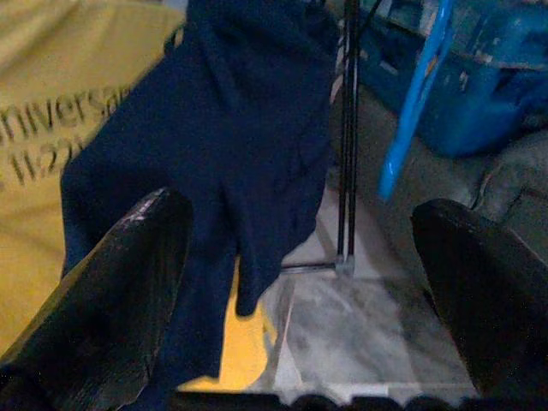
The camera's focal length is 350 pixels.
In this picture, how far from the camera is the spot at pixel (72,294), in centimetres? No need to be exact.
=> 6
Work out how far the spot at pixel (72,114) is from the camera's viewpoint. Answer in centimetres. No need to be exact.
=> 31
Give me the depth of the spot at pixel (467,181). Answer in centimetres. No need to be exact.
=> 70
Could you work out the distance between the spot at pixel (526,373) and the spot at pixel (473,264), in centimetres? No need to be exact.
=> 2
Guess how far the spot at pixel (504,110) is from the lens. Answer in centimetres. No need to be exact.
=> 63
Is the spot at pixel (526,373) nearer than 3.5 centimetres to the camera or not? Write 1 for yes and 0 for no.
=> 0
